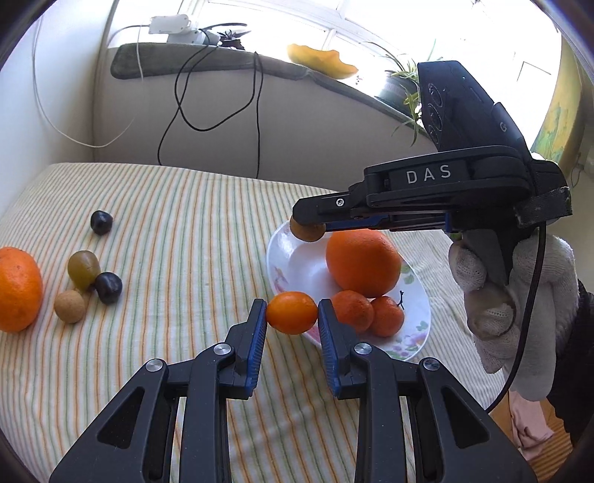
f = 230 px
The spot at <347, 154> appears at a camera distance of 532 millimetres.
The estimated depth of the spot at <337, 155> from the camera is 529 millimetres.
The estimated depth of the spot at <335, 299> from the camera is 171 millimetres.
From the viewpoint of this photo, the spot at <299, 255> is 221 millimetres away.
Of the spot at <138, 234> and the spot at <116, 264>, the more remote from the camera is the spot at <138, 234>.
